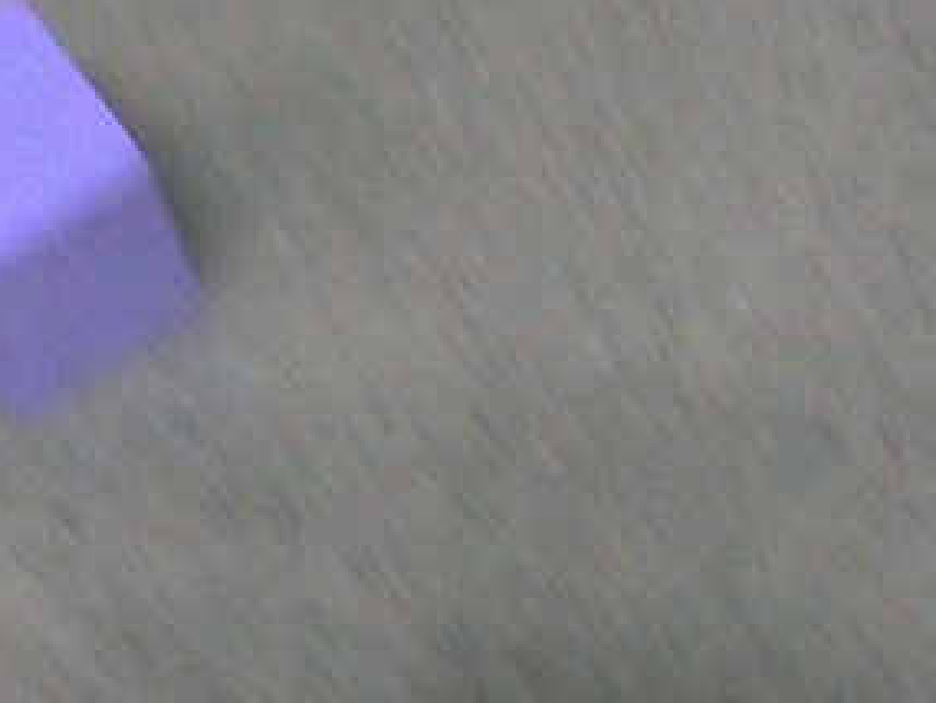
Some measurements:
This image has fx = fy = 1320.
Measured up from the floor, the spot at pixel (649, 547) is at 0.0 inches.
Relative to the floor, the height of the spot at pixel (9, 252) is 2.2 inches.
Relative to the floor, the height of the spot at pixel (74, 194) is 2.4 inches.
